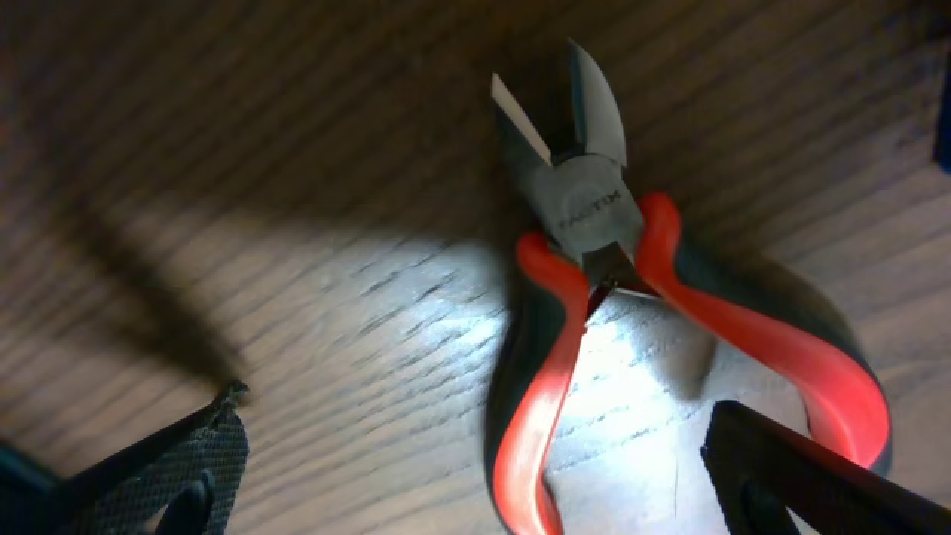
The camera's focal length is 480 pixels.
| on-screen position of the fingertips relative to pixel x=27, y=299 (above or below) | Below. |
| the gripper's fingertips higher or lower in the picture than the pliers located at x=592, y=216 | Lower. |
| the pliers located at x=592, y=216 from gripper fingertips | 51 mm. |
